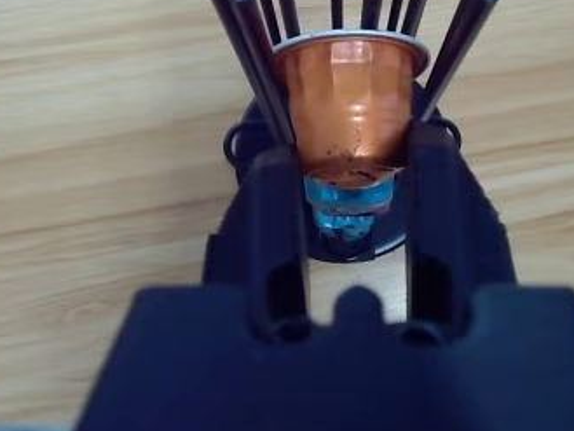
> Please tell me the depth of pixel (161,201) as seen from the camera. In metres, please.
0.273 m
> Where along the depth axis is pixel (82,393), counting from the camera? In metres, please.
0.264 m
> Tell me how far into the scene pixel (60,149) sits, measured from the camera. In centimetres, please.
27.9 cm
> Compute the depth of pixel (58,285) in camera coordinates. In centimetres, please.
27.0 cm
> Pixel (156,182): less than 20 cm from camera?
no
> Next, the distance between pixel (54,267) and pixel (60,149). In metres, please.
0.059 m
